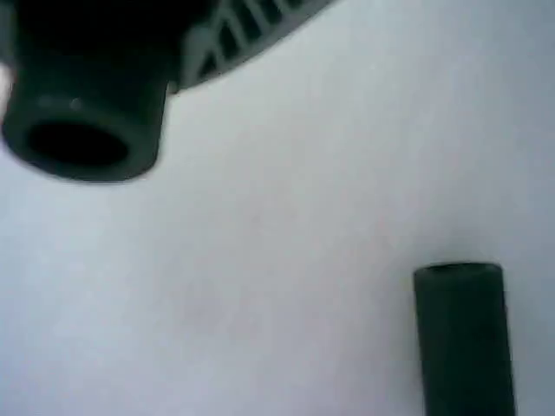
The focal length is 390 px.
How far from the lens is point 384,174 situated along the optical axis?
219 mm

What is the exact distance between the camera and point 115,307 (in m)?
0.190

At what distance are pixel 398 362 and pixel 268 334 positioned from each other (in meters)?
0.070

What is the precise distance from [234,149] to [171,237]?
0.056 metres

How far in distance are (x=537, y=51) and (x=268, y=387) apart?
0.254 metres

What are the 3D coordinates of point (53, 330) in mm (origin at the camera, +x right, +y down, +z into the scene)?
(-103, 60, 185)

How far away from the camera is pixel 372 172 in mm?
218

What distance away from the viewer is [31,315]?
18.5 cm

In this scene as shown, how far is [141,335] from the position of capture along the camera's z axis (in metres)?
0.190

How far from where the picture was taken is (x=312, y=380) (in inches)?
7.84

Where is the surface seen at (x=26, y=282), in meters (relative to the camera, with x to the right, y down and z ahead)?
(-0.116, 0.038, 0.186)

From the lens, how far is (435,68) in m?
0.233

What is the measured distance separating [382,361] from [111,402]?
135 millimetres

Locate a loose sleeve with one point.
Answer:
(460, 339)

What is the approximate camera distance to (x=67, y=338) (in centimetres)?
18.6
